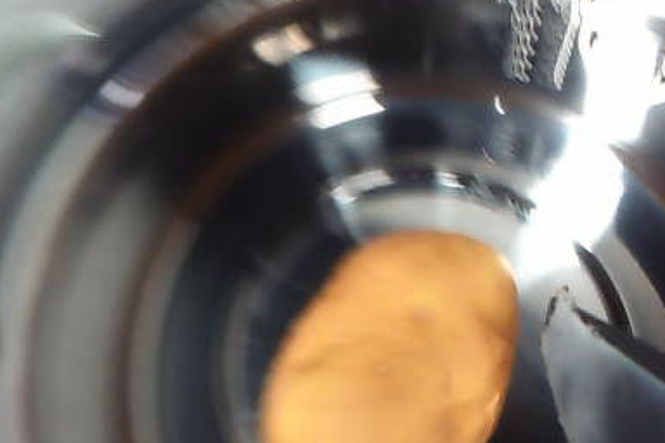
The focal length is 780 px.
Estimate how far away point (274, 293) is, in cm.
28.6
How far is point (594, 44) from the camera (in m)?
0.23
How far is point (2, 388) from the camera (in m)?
0.20
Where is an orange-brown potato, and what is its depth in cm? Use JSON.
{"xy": [387, 386], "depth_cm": 19.5}
